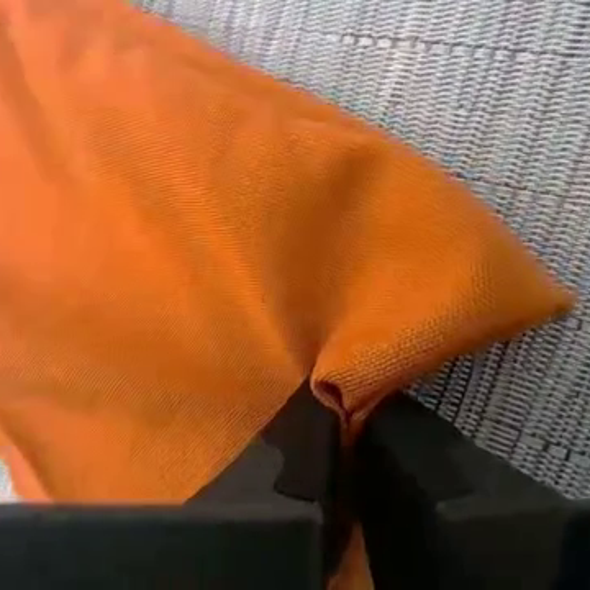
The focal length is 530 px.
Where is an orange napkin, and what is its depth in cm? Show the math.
Position in the image: (95, 231)
Endpoints: (17, 489), (232, 60)
Size in pixels = √((232 - 17)² + (489 - 60)²) = 480 px
Physical size ≈ 13.0 cm
Distance from the camera = focal length × physical size / size in pixels = 530 × 13.0 / 480 = 14.4 cm
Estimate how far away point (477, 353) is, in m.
0.103
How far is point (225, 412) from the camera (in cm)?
12.3
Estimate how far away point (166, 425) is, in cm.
13.0
